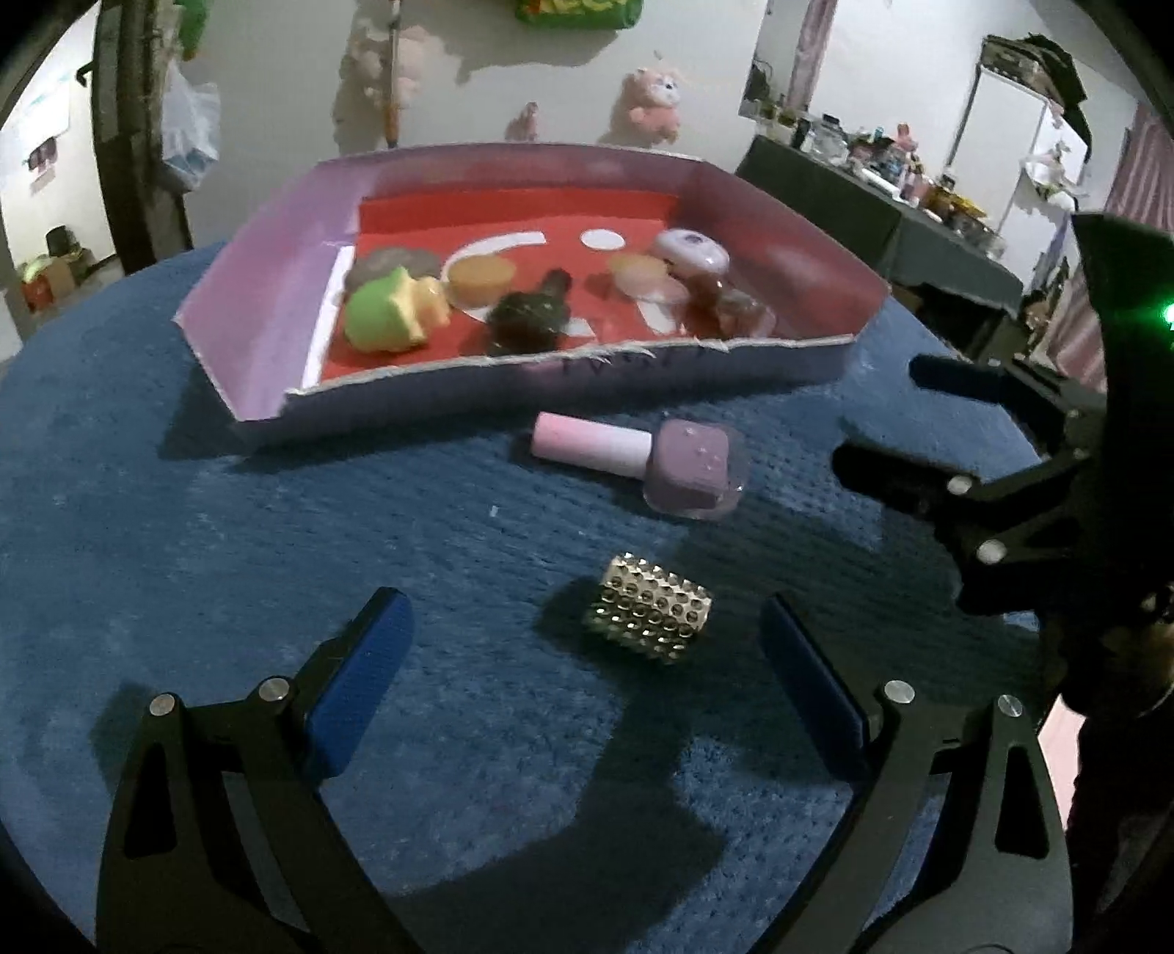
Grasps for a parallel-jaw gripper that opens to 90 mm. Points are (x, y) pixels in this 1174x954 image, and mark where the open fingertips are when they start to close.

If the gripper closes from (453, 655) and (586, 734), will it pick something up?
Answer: No

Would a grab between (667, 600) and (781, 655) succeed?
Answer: No

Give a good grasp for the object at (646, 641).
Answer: [[608, 687], [664, 564]]

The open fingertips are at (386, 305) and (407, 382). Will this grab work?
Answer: Yes

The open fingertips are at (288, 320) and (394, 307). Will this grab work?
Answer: No

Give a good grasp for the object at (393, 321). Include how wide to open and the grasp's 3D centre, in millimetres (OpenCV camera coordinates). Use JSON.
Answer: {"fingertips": [[315, 342], [486, 318]], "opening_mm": 85, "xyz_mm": [-88, -67, 195]}

